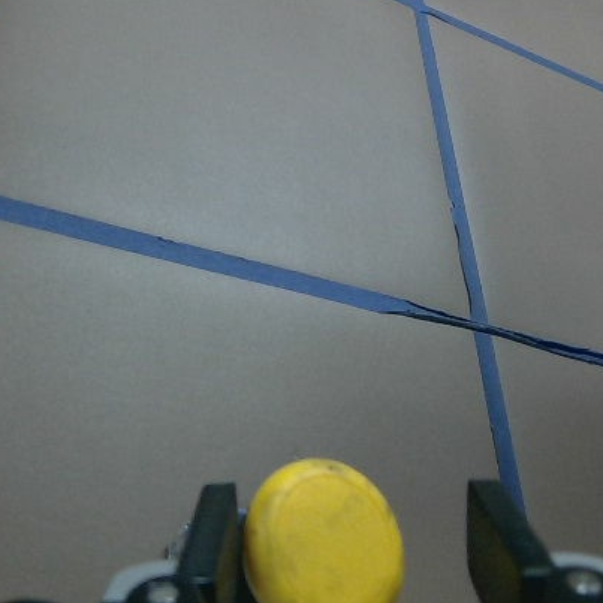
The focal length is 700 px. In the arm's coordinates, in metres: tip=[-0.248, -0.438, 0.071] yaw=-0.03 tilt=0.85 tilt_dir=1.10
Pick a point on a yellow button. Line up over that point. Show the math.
Yellow button: at (323, 542)
Going straight down, the gripper lands at: (350, 519)
Gap right in the image ≈ -0.012 m
Gap up in the image ≈ -0.008 m
Image right, in the arm's axes = (cos(yaw), sin(yaw)) = (cos(-0.03), sin(-0.03)) = (1.000, -0.030)
Image up, in the arm's axes = (-sin(yaw), cos(yaw)) = (0.030, 1.000)
Move = gap right × image right + gap up × image up = -0.012 × (1.000, -0.030) + (-0.008) × (0.030, 1.000) = (-0.012, -0.008) m
Goal = tip + move = (-0.248, -0.438) + (-0.012, -0.008) = (-0.260, -0.446) m
Distance to move = √((-0.012)² + (-0.008)²) = 0.014 m
Lined up before the move (within 0.02 m)? 0.014 < 0.02, so yes
